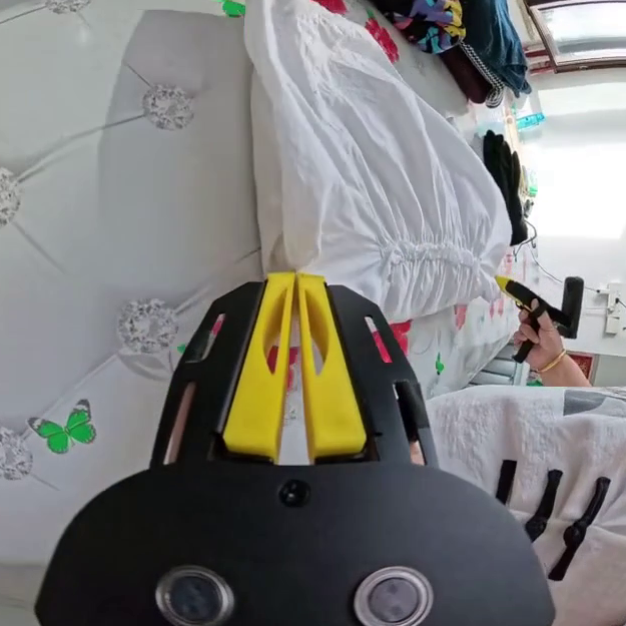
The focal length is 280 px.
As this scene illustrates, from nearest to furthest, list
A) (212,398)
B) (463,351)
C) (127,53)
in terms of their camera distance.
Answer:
(212,398) → (127,53) → (463,351)

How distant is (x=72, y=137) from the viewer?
0.09 metres

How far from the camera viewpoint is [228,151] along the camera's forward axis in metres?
0.15

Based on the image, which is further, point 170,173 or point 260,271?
point 260,271

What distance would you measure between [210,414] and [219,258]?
111mm

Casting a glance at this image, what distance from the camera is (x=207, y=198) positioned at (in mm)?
147

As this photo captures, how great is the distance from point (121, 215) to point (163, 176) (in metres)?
0.03

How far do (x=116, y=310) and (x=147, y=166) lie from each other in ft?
0.26

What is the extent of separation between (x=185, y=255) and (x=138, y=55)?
0.417 ft

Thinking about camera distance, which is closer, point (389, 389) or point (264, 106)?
point (389, 389)

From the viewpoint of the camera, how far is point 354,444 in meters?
0.07

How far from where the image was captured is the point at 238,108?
0.15 m

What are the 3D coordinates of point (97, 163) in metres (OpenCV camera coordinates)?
(-0.108, -0.071, 0.101)

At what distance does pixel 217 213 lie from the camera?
0.502 ft

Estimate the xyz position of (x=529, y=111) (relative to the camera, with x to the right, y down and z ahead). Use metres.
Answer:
(1.510, -1.290, 1.248)

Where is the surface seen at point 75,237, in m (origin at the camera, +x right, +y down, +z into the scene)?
(-0.114, -0.032, 0.101)

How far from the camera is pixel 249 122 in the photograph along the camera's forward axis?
156 mm

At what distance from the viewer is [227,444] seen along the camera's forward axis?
0.208 feet

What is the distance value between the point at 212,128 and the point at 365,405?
16.9 cm

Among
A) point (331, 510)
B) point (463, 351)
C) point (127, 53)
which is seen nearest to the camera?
point (331, 510)

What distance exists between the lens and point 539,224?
1479 mm
